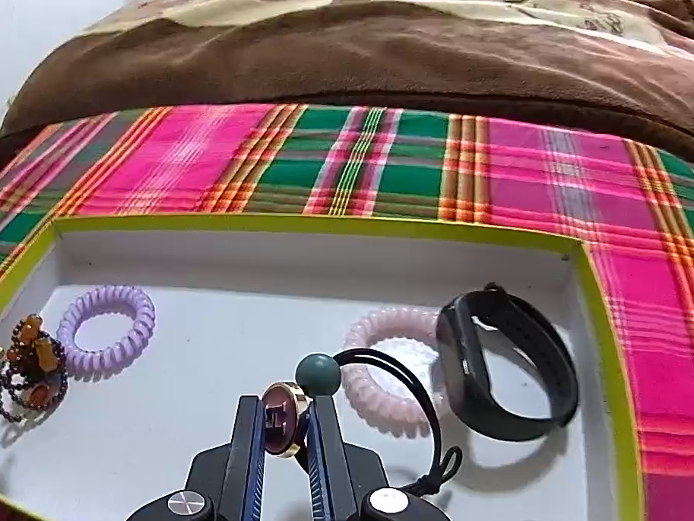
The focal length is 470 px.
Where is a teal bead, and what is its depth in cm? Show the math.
Location: (315, 375)
Opposite edges: (295, 377), (340, 372)
Size in pixels = sqrt((340 - 295)**2 + (377 - 372)**2) = 45 px
True size ~ 1.3 cm
Depth = focal length * true size / size in pixels = 470 * 1.3 / 45 = 13.6 cm
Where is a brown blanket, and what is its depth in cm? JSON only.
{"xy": [598, 49], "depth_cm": 55.9}
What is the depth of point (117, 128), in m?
0.40
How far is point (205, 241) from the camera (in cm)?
22.8
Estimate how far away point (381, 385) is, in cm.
17.3
